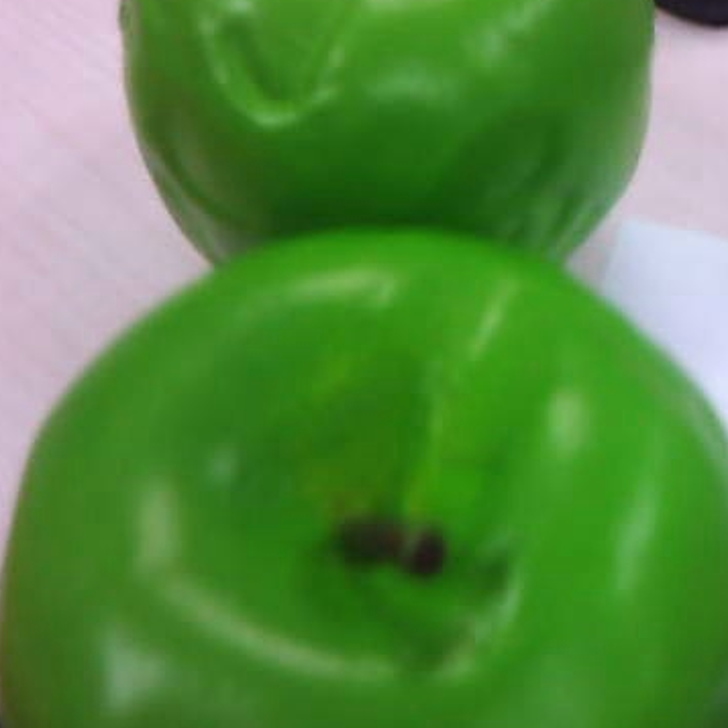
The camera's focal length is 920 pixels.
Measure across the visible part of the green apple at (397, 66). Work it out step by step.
Physical size ≈ 7.0 cm
Endpoints: (125, 66), (649, 66)
Apparent size = 649 − 125 = 524 px
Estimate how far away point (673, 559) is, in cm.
7.7
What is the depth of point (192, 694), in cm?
7.1
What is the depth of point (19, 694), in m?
0.076
